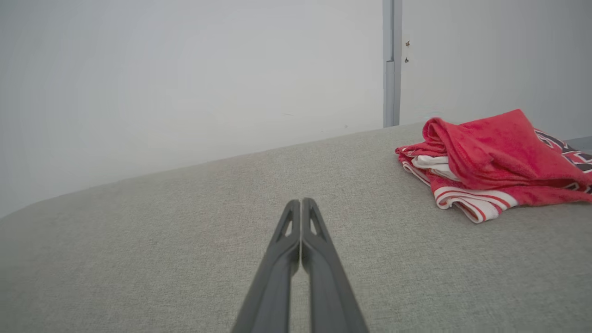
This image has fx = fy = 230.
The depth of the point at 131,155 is 0.608 m.
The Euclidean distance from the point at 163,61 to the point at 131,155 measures 0.273 m.
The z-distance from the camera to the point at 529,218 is 0.209 m.
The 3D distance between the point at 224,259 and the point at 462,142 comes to 0.262 m.
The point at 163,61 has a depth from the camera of 0.510 m.
